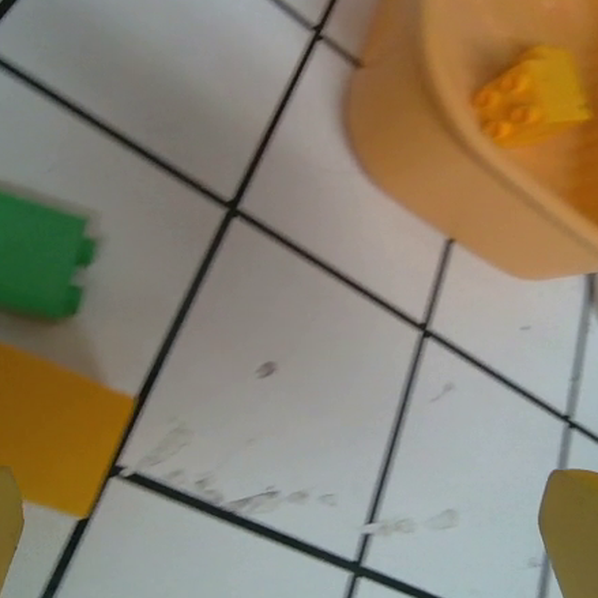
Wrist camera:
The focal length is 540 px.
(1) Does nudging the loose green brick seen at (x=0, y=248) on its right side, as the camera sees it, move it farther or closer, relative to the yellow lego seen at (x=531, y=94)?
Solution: Farther.
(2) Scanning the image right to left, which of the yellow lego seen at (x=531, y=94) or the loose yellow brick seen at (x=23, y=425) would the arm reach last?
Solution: The loose yellow brick.
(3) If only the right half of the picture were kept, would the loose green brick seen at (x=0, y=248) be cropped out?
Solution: Yes.
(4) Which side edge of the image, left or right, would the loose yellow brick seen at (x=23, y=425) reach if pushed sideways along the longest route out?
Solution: Right.
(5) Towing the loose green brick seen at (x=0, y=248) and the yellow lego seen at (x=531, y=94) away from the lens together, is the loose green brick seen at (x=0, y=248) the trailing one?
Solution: Yes.
